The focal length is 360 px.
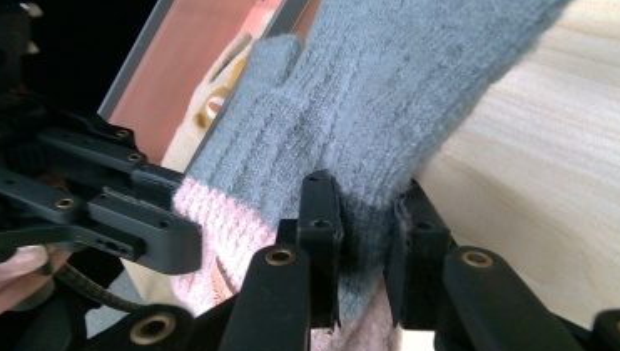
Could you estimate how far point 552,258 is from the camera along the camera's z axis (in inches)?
7.24

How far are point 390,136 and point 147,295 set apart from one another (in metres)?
0.377

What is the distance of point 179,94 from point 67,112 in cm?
23.9

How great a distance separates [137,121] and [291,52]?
12.65 inches

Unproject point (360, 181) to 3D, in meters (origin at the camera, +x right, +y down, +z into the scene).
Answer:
(0.013, 0.001, 0.090)

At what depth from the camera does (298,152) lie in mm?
107

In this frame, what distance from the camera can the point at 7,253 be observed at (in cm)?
14.0

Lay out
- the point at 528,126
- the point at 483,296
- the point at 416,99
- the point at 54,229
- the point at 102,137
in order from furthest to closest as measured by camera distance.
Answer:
the point at 528,126 → the point at 102,137 → the point at 54,229 → the point at 416,99 → the point at 483,296

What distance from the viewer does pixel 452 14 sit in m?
0.084

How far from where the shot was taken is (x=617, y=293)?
6.50 inches

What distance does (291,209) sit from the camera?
10.3 cm

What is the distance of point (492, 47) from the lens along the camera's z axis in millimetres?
78

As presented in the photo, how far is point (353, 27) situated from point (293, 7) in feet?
0.506

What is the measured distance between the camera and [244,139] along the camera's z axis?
0.128 m

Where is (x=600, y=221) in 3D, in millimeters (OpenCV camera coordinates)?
(145, 23, 175)

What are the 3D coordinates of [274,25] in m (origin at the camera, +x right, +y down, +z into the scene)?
(-0.023, -0.098, 0.236)

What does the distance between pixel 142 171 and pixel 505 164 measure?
195mm

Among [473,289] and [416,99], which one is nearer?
[473,289]

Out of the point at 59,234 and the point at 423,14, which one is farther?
the point at 59,234

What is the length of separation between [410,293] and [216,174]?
0.082 metres

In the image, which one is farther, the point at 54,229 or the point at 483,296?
the point at 54,229

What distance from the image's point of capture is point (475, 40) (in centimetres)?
8.0

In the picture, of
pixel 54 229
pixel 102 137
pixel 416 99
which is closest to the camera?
pixel 416 99
